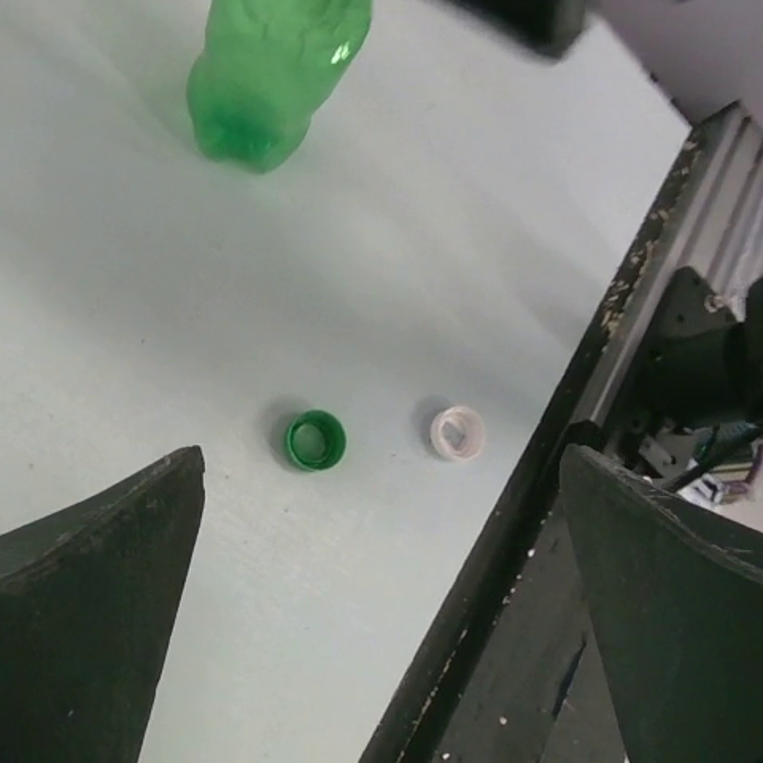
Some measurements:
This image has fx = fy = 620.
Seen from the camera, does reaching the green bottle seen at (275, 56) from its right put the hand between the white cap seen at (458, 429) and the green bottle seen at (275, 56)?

Yes

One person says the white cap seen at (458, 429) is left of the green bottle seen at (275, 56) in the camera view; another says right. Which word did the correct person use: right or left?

Right

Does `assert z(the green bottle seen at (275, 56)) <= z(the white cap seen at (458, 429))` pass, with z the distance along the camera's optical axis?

Yes

